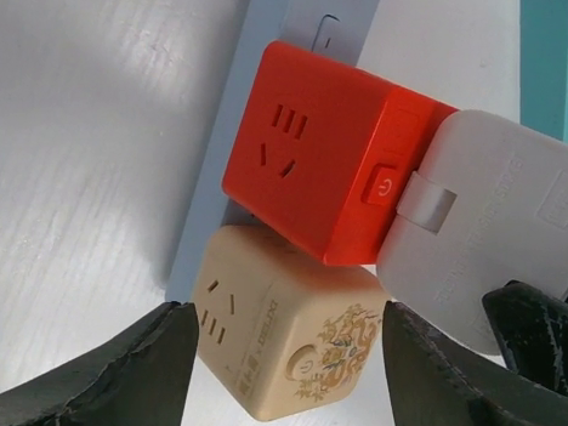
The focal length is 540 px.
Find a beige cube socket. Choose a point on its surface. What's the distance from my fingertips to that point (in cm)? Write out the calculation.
Where the fingertips would meet: at (284, 301), depth ≈ 14.9 cm
Beige cube socket: at (284, 353), depth ≈ 18.4 cm
Forward = object depth − fingertip depth = 18.4 − 14.9 = 3.5 cm
Right of the fingertips ≈ 0.0 cm
Down from the fingertips ≈ 2.2 cm
Straight-line distance = √(forward² + right² + down²) = √(3.5² + 0.0² + 2.2²) = 4.1 cm
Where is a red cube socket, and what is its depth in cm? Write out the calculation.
Position in the image: (316, 164)
Opposite edges: (293, 244), (363, 72)
Size in pixels = √((363 − 293)² + (244 − 72)²) = 186 px
True size ≈ 5.8 cm
Depth = focal length × true size ÷ size in pixels = 540 × 5.8 ÷ 186 = 16.8 cm
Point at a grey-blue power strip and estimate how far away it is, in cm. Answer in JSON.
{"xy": [305, 1], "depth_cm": 20.1}
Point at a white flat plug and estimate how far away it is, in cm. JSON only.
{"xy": [498, 225], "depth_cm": 15.1}
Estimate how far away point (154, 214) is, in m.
0.239
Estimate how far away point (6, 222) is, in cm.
21.2
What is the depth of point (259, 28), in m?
0.202
